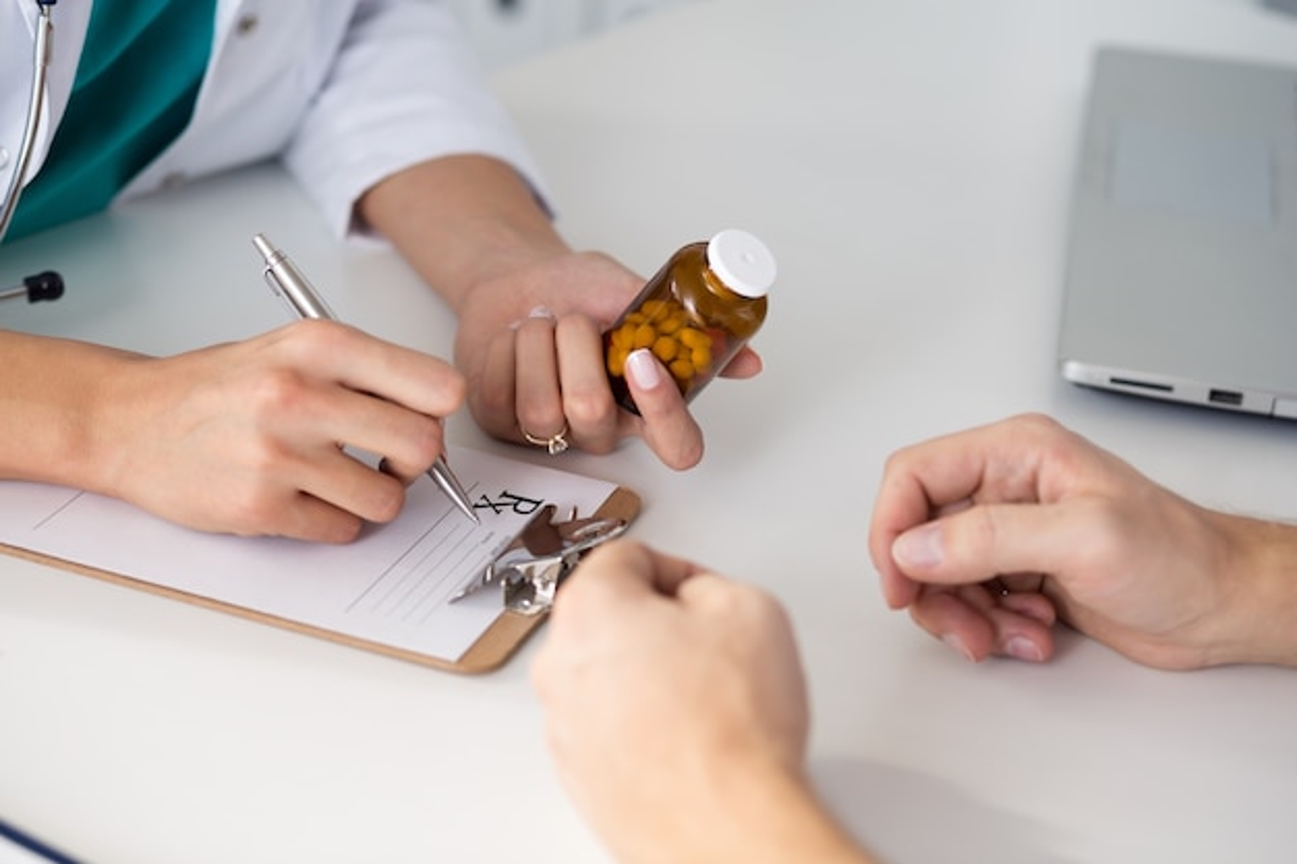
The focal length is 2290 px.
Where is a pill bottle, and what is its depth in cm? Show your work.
Position in the image: (695, 311)
Endpoints: (614, 388), (765, 245)
Size in the image = sqrt((765 - 614)^2 + (388 - 245)^2) = 208 px
True size ≈ 7.9 cm
Depth = focal length * true size / size in the image = 2290 * 7.9 / 208 = 87.0 cm
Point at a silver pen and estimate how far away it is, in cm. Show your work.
Position in the image: (322, 309)
Endpoints: (253, 237), (479, 523)
Size in the image = sqrt((479 - 253)^2 + (523 - 237)^2) = 365 px
True size ≈ 14.0 cm
Depth = focal length * true size / size in the image = 2290 * 14.0 / 365 = 87.8 cm
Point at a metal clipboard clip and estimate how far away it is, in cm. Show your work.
Position in the image: (541, 558)
Endpoints: (452, 601), (618, 519)
Size in the image = sqrt((618 - 452)^2 + (601 - 519)^2) = 185 px
True size ≈ 6.8 cm
Depth = focal length * true size / size in the image = 2290 * 6.8 / 185 = 84.2 cm
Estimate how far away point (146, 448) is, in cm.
84.9
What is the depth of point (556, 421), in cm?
90.3
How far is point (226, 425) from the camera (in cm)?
82.8
